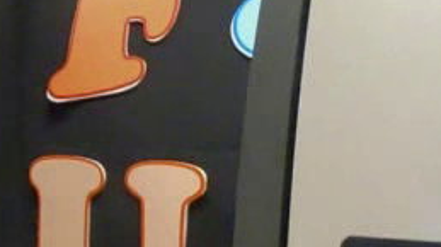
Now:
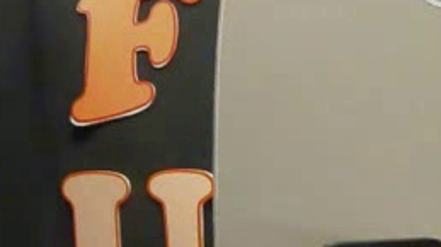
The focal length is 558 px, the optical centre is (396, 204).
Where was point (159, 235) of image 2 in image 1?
[134, 236]
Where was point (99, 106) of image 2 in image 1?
[81, 81]
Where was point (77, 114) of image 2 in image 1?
[55, 89]
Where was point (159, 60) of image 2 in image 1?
[154, 34]
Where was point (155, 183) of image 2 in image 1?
[135, 175]
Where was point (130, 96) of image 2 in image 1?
[116, 72]
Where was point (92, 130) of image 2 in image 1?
[70, 108]
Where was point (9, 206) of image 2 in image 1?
out of view
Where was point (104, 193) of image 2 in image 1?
[76, 182]
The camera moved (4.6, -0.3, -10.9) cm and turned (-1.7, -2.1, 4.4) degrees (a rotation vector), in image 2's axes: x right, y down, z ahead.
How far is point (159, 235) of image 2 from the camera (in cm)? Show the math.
Same point in image 1: (134, 236)
Lens distortion: too large to triangulate
Depth by eye ≈ 82.4 cm
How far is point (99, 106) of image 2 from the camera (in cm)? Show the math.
Same point in image 1: (81, 81)
Lens distortion: too large to triangulate
Depth by eye ≈ 84.9 cm
